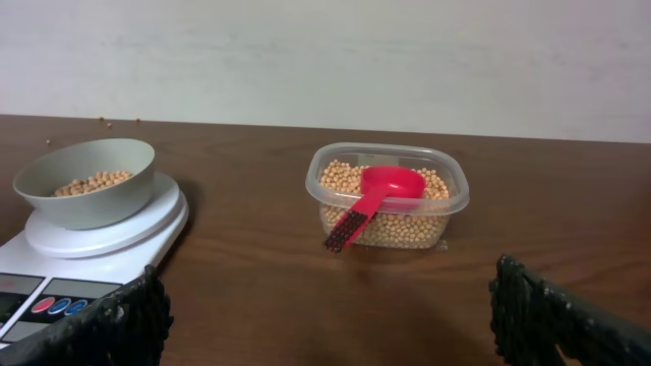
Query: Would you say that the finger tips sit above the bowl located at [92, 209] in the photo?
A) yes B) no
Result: B
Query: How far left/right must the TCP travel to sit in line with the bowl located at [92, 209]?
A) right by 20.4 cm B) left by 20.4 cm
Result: B
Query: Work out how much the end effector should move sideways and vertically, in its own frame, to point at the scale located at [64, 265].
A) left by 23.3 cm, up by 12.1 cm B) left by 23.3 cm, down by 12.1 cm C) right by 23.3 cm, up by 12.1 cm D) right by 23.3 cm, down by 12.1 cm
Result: B
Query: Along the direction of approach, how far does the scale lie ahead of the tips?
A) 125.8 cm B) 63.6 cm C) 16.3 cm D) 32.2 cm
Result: C
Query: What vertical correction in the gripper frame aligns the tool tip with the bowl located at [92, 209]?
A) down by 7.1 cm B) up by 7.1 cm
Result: A
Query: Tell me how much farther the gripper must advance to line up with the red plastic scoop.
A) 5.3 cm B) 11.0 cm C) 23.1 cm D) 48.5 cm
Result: C
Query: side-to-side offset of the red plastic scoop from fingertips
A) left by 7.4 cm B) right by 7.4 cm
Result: B
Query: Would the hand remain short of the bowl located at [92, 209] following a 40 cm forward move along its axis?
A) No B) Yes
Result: A
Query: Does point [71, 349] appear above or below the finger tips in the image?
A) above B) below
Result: B
